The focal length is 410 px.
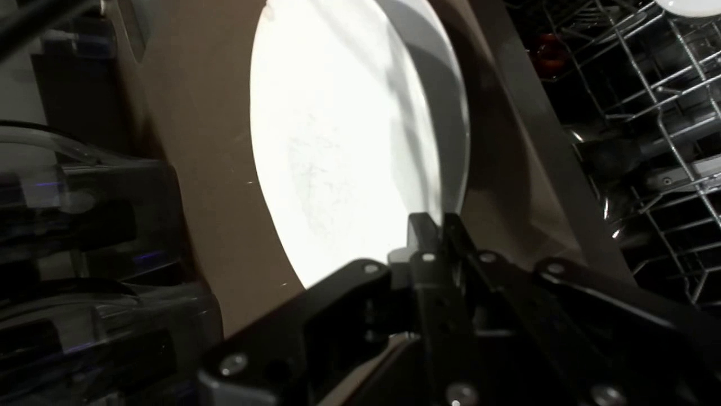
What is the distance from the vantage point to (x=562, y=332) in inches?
3.46

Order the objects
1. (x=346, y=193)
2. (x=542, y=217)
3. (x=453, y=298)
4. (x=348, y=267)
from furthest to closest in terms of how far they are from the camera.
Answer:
(x=346, y=193), (x=542, y=217), (x=348, y=267), (x=453, y=298)

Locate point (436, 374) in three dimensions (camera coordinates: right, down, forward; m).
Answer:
(0.013, 0.030, 0.073)

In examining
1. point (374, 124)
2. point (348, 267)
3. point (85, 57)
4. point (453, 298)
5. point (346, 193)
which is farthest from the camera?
point (85, 57)

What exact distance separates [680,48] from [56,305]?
659 mm

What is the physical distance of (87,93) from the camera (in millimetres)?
678

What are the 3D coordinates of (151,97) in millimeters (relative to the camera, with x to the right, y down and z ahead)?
(-295, -149, 577)

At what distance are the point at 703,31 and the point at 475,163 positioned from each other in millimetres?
342

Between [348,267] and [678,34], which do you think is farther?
[678,34]

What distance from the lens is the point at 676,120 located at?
397 mm

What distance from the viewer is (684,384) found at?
0.298 ft

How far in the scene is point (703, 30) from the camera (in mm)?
386

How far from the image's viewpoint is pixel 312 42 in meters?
0.25

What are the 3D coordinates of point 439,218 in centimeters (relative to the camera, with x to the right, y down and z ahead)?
(3.2, 0.6, 17.4)

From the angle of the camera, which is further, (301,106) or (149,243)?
(149,243)

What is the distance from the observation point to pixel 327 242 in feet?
0.88

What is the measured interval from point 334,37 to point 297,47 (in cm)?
3.8

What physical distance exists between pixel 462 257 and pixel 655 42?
42.1 cm

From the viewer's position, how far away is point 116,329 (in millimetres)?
461

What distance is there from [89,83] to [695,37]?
819mm

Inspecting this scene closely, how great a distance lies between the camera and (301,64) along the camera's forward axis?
0.26 m

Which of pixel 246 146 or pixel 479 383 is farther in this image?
pixel 246 146

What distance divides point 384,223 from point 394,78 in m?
0.08
